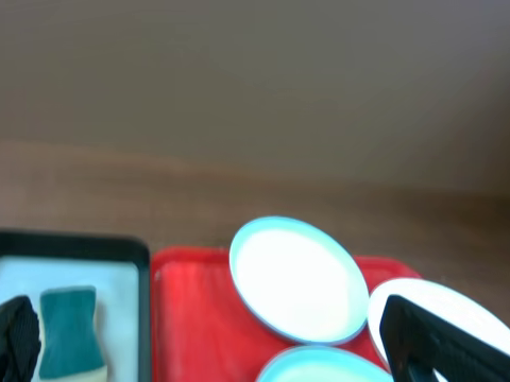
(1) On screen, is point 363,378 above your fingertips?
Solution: No.
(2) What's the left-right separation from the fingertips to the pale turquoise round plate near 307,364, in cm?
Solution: Best guess: 10.2 centimeters to the right.
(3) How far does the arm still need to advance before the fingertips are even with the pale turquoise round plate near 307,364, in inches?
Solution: Roughly 6.7 inches ahead of the tips.
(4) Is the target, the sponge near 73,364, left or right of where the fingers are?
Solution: Left, I think.
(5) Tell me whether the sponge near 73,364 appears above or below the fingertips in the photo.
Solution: In the photo, the sponge near 73,364 is below the fingertips.
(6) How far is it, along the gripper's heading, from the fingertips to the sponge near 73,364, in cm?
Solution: Looks like 12.2 centimeters.
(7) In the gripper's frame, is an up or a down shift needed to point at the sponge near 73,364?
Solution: It's down in the gripper's frame.
